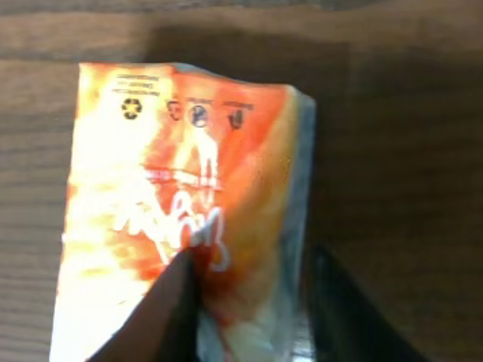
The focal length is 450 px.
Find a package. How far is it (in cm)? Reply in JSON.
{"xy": [190, 148], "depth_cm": 9.1}
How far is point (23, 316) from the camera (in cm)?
13.2
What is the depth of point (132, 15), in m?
0.123
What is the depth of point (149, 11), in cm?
12.2
